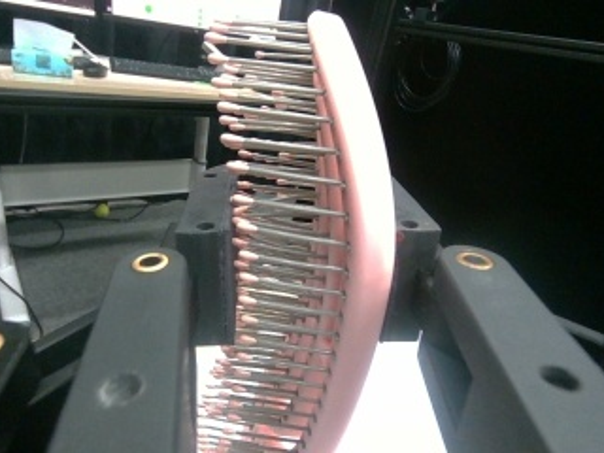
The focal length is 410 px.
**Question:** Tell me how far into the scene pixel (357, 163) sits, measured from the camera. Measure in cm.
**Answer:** Pixel (357, 163) sits about 8.1cm away.

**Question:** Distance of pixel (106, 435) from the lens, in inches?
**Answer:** 1.7in from the camera.

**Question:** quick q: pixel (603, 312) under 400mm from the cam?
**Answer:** nope

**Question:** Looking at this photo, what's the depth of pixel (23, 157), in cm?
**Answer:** It's about 145.0cm away.

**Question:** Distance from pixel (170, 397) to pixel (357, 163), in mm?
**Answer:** About 54mm.

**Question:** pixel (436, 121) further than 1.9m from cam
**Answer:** nope

